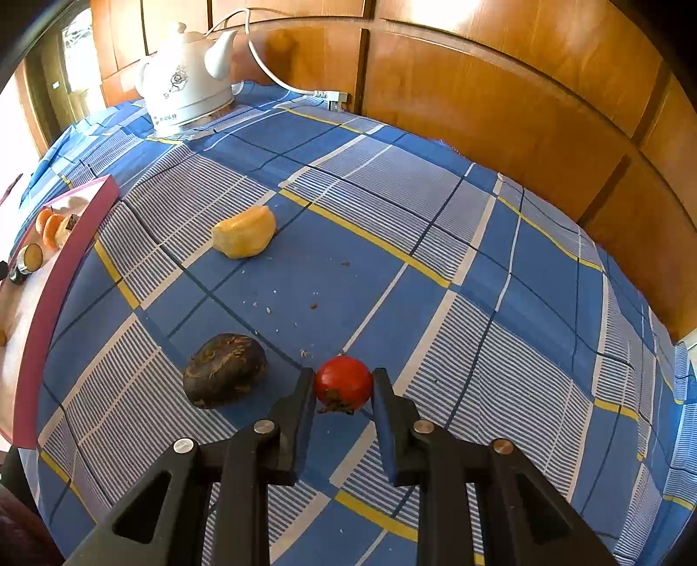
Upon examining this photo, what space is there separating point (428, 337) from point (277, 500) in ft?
0.440

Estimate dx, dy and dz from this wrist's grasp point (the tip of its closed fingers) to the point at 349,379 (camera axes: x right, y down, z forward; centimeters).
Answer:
(0.2, -0.5, -2.1)

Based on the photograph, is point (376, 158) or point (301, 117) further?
point (301, 117)

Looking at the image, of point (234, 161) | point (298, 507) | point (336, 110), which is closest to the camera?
point (298, 507)

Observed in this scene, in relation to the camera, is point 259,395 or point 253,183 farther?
point 253,183

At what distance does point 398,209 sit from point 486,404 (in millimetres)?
171

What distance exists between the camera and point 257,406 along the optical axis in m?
0.137

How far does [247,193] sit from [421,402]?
220 millimetres

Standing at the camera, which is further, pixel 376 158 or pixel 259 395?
pixel 376 158

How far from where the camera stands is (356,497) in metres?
0.115

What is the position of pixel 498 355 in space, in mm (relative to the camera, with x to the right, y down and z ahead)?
(110, 36, 164)

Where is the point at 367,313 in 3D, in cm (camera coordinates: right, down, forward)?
(1.6, 0.6, 17.2)

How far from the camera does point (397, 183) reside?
0.789 ft

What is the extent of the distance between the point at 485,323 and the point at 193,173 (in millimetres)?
309

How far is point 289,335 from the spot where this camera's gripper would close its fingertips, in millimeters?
48

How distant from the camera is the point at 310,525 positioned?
0.343 feet

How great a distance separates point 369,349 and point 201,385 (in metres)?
0.098

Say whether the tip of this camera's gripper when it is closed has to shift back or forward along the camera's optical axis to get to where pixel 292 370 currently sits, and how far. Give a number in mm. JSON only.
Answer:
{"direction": "forward", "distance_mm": 20}

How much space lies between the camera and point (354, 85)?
1.018 feet

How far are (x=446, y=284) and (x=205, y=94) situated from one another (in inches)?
16.37

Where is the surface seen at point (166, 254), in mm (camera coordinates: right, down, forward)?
(-143, -40, 180)

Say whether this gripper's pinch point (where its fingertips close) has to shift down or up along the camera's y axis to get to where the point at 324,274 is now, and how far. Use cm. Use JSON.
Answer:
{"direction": "up", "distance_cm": 5.7}

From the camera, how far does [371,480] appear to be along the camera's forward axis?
120 millimetres

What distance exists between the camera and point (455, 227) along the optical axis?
216mm

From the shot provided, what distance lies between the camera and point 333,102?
1.069ft

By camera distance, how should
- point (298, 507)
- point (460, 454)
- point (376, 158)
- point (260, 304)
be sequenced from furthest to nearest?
point (376, 158) > point (260, 304) > point (298, 507) > point (460, 454)

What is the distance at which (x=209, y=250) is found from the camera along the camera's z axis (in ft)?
0.610
